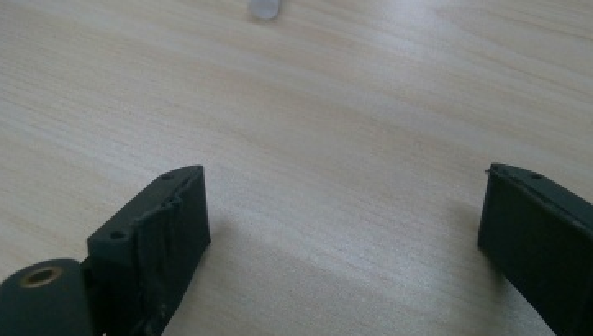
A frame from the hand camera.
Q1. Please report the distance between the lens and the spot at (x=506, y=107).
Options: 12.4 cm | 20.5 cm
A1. 12.4 cm

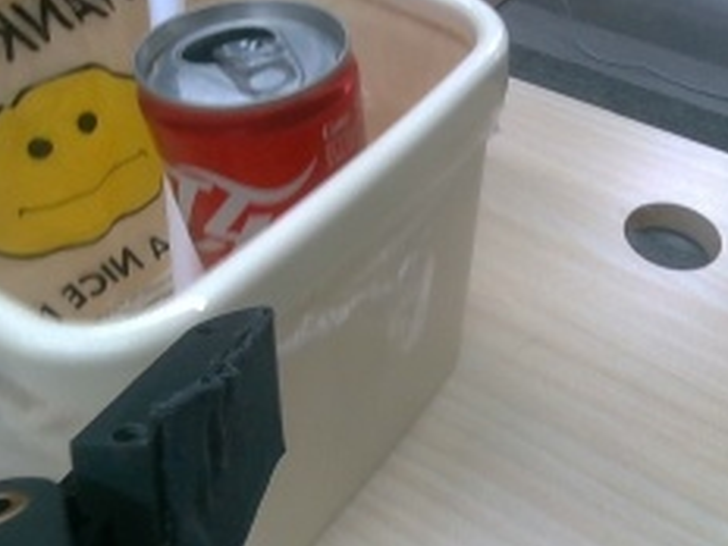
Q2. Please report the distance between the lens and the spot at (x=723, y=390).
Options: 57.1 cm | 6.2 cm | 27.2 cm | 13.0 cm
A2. 27.2 cm

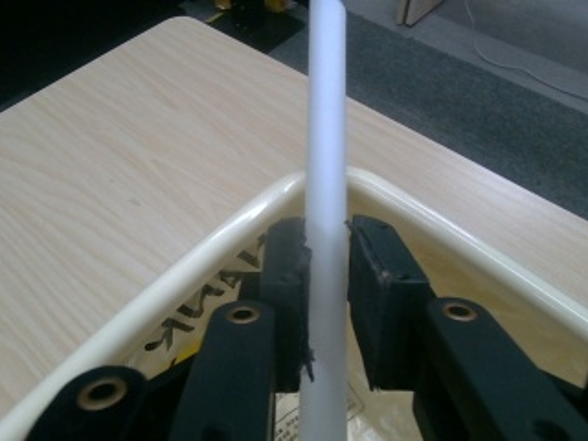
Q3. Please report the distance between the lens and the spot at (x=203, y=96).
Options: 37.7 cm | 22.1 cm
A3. 37.7 cm

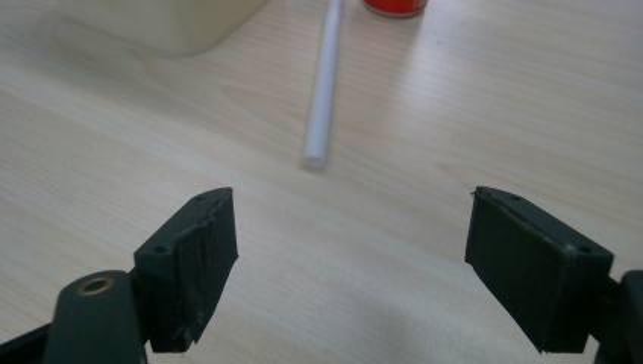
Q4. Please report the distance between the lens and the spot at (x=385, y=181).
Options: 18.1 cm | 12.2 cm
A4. 18.1 cm

